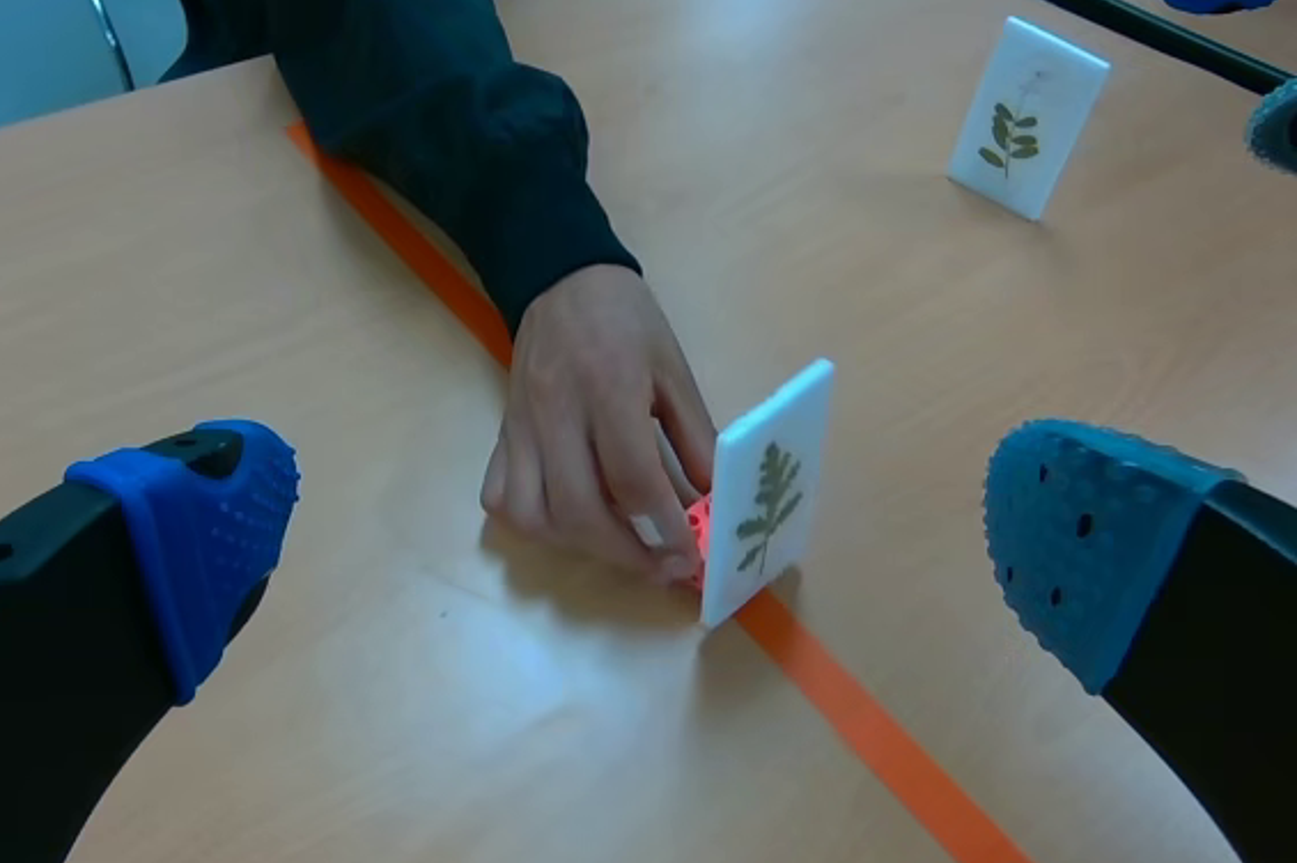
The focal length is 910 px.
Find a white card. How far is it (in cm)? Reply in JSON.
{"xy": [1038, 90], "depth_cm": 47.6}
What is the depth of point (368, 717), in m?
0.31
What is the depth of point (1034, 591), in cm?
10.4
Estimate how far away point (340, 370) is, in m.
0.41
